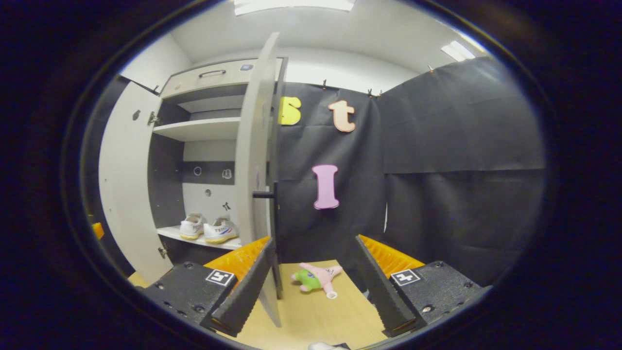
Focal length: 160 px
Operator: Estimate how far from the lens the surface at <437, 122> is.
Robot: 54.7 centimetres
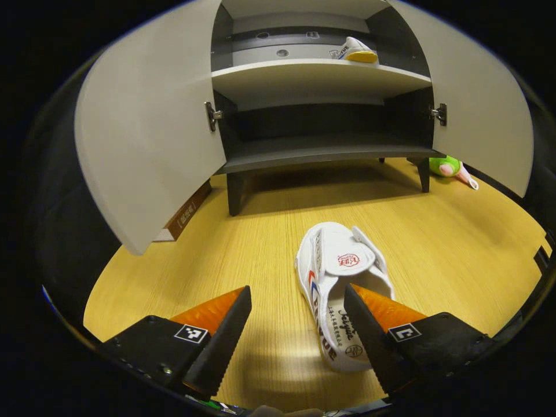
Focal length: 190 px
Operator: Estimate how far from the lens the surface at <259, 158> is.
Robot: 31.4 centimetres
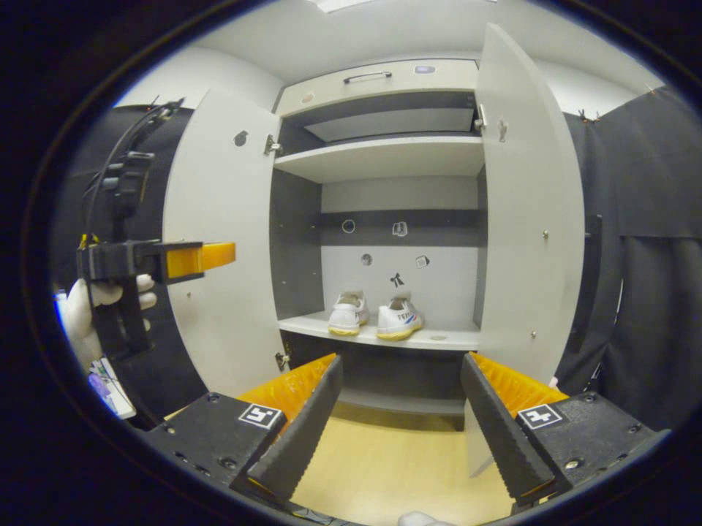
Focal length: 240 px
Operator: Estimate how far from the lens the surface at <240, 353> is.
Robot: 41.4 centimetres
